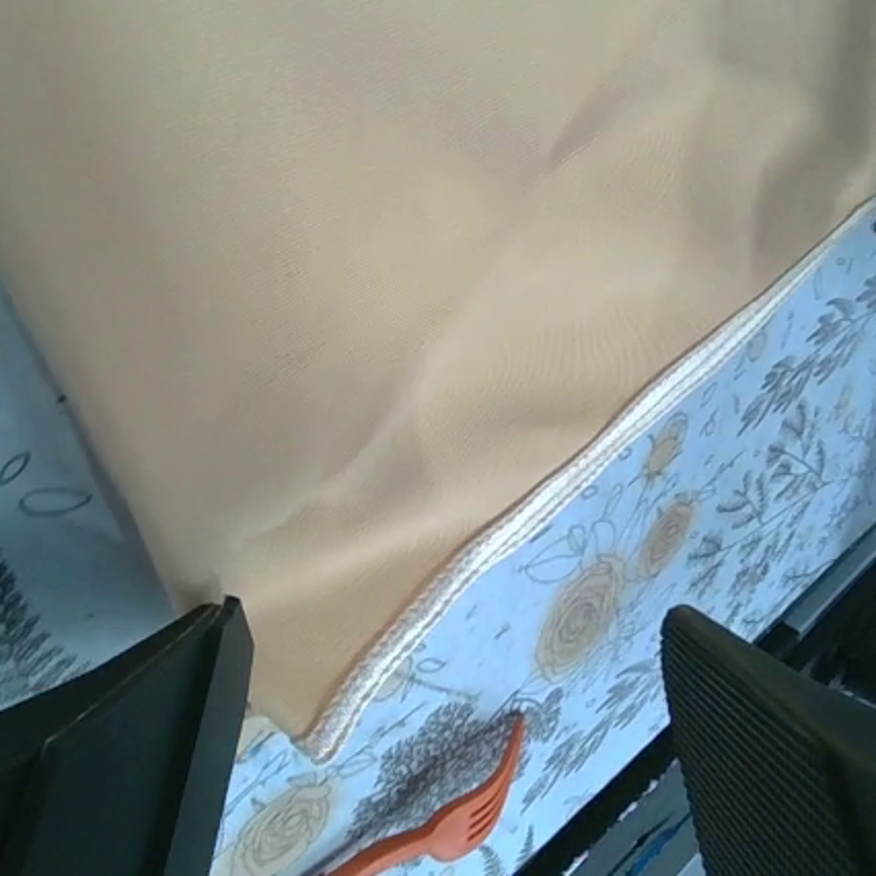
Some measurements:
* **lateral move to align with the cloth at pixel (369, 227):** Left by 1.2 cm.
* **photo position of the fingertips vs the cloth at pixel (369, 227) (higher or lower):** Lower.
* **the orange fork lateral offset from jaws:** Right by 0.2 cm.
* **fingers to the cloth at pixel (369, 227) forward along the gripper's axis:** 4.1 cm.
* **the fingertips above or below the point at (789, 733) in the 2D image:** Above.
